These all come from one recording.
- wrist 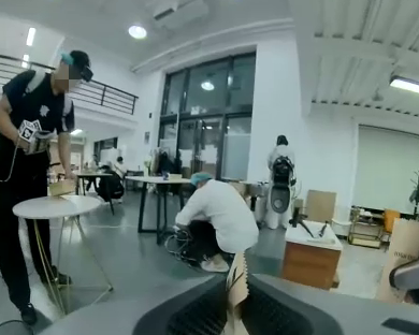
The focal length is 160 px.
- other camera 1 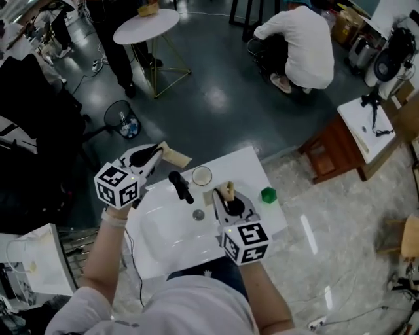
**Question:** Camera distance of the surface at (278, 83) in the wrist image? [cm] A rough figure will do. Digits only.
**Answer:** 349

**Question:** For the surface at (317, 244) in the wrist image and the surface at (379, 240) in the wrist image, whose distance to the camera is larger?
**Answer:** surface at (379, 240) in the wrist image

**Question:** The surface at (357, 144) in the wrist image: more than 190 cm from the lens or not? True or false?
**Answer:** true

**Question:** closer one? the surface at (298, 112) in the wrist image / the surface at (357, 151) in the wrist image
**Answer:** surface at (357, 151) in the wrist image

